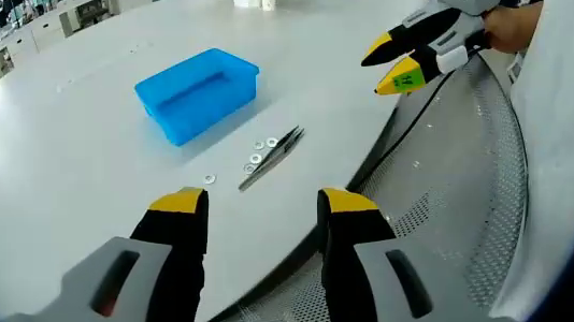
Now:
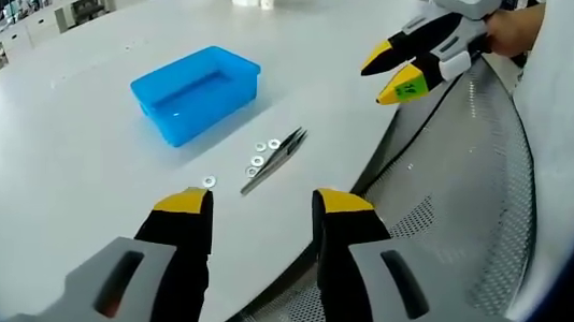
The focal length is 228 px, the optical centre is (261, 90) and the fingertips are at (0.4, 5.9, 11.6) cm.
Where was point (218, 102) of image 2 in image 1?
[219, 102]
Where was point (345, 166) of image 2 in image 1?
[342, 164]
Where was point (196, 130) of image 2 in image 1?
[198, 129]
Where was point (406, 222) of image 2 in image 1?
[404, 219]
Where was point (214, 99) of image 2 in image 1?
[215, 99]
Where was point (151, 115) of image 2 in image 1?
[154, 116]
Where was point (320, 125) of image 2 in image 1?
[318, 124]
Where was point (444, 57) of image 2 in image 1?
[441, 51]
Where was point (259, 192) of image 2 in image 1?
[256, 189]
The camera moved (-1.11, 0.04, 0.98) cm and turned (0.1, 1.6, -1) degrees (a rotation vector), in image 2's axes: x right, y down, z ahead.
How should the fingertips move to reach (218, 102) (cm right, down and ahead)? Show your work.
In image 1: (219, 102)
Lens distortion: small
Without the rotation = (219, 102) rotated by (-0.1, -1.6, 1) degrees = (212, 102)
Parallax in x = 212 - 218 = -6 px, too small to triangulate
Depth ≈ 29.9 cm
Right of the camera = (x - centre x) × depth / focal length = (218 - 261) × 29.9 / 228 = -5.6 cm
Down from the camera = (y - centre y) × depth / focal length = (102 - 90) × 29.9 / 228 = 1.6 cm
From the fingertips = (right, down, depth) - fingertips = (-5.6, 1.6, 29.9) - (0.4, 5.9, 11.6) = (-6.0, -4.3, 18.3) cm
Between the fingers? no
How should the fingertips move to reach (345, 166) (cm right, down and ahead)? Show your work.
In image 1: (342, 164)
Lens distortion: too large to triangulate
Depth ≈ 24.8 cm
Right of the camera ≈ 10.0 cm
Down from the camera ≈ 9.2 cm
From the fingertips = (right, down, depth) - fingertips = (10.0, 9.2, 24.8) - (0.4, 5.9, 11.6) = (9.6, 3.3, 13.2) cm
Between the fingers? no
